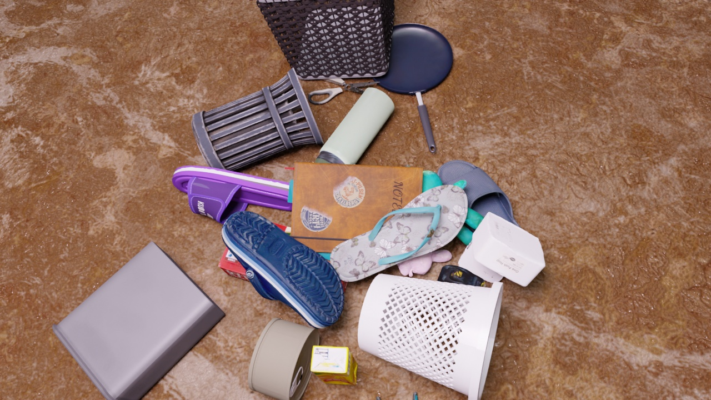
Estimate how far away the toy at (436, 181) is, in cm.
94.6
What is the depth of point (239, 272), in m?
0.932
